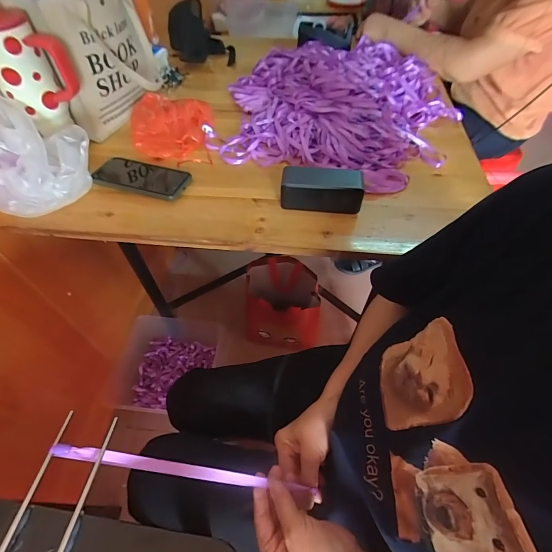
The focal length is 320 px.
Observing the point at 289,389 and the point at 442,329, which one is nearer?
the point at 442,329

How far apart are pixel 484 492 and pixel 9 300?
79.6 cm

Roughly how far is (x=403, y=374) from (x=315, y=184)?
31.3 cm

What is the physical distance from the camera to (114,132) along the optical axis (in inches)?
26.66

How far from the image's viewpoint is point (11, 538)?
10.72 inches

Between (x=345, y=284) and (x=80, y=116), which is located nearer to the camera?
(x=80, y=116)

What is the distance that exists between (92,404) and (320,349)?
0.706 m

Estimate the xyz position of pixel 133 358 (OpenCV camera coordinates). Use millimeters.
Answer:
(-475, 275, 1073)

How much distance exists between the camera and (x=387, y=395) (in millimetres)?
312

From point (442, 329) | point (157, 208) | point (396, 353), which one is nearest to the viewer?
point (442, 329)

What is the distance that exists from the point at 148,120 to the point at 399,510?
2.401ft

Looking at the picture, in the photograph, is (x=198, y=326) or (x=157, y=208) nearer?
(x=157, y=208)

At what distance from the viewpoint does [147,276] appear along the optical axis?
1015 mm

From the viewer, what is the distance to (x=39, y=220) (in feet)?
1.734

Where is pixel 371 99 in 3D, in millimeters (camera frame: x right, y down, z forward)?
(195, -358, 653)

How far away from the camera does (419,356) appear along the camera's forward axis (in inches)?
11.57

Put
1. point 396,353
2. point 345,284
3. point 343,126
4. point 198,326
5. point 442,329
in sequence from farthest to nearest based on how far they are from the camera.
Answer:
point 345,284
point 198,326
point 343,126
point 396,353
point 442,329

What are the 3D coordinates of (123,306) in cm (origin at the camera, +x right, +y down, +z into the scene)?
(-46.5, 9.3, 98.3)

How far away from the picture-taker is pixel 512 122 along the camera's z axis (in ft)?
3.111

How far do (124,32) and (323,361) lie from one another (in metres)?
0.747

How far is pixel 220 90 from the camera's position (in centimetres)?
79.8

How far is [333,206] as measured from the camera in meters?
0.529

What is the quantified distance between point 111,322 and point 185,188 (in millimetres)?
584
